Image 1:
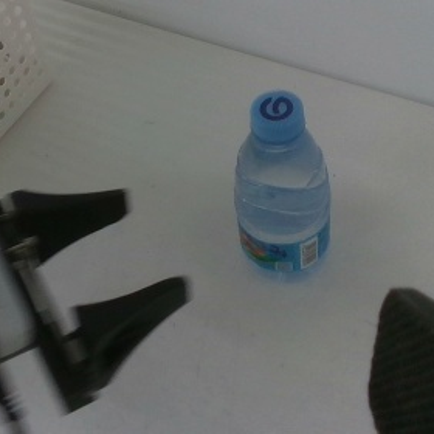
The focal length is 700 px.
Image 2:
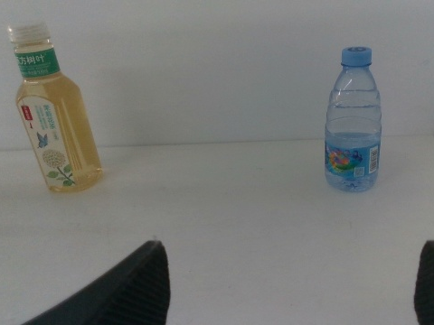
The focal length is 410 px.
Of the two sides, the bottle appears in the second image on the left.
